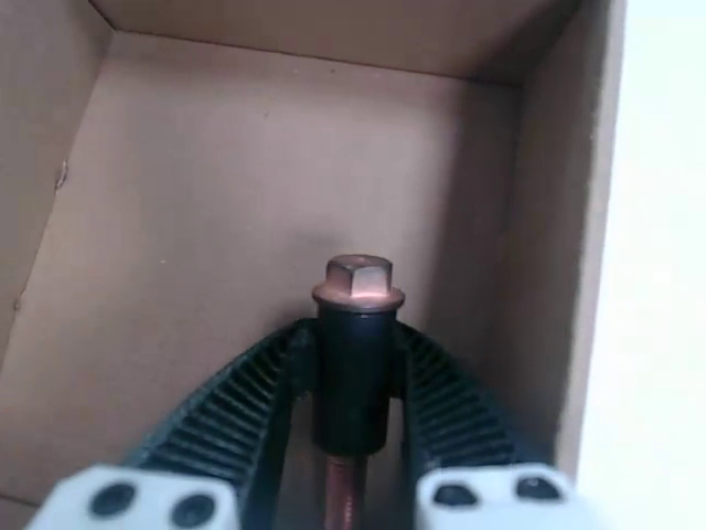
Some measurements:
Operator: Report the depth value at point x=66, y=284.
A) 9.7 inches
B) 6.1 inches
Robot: B
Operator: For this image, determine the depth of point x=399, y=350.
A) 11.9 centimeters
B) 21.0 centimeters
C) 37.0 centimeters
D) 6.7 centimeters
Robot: A
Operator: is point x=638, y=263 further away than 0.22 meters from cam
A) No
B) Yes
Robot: A
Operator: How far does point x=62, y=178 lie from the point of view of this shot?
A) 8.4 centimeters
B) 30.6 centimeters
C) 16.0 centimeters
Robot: C
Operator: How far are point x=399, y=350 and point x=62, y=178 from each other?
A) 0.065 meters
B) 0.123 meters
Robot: B
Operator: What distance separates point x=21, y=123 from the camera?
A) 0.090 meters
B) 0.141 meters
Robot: B
